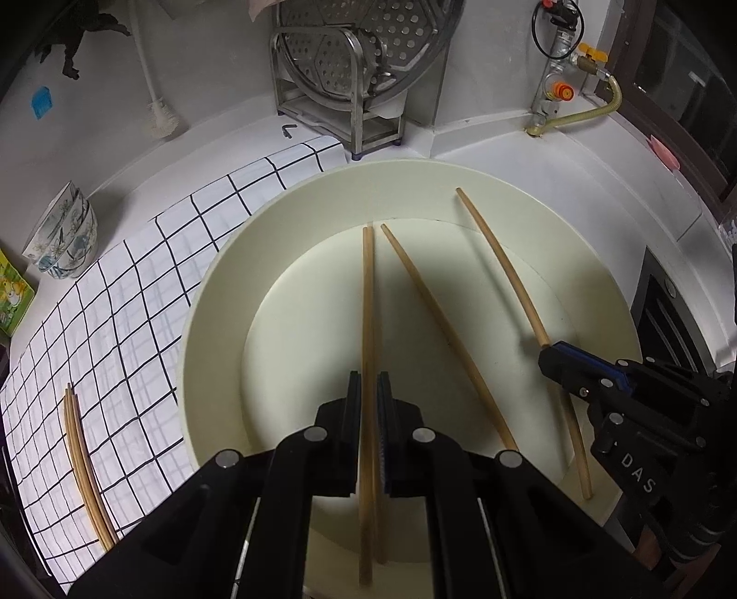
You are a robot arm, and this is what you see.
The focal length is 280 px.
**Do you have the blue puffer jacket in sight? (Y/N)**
N

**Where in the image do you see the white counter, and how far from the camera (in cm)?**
507,138, 38.2 cm

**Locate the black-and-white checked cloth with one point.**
138,300

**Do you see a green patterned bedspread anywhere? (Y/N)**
N

